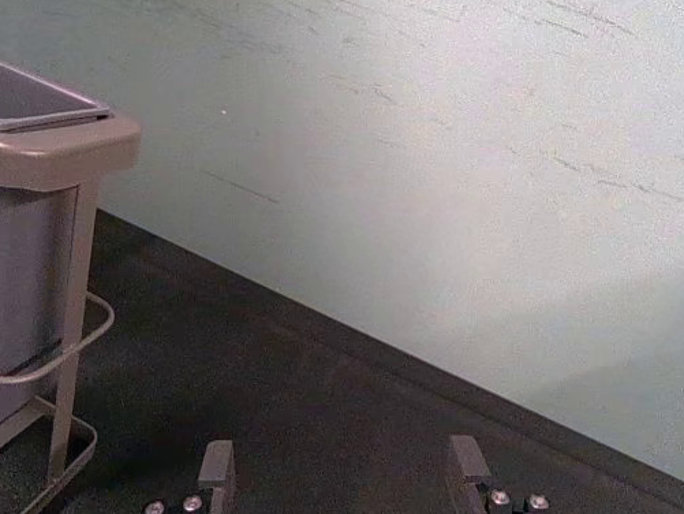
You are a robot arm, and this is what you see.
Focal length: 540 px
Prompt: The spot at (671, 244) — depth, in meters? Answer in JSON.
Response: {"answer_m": 0.638}

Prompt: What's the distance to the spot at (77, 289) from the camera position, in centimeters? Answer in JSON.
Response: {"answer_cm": 18.0}

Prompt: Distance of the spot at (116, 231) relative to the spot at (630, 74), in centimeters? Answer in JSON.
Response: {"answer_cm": 54.1}

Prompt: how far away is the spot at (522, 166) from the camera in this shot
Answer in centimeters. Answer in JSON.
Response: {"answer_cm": 64.6}

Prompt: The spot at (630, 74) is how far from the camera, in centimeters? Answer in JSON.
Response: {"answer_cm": 58.7}

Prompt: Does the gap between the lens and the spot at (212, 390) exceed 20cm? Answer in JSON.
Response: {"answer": true}

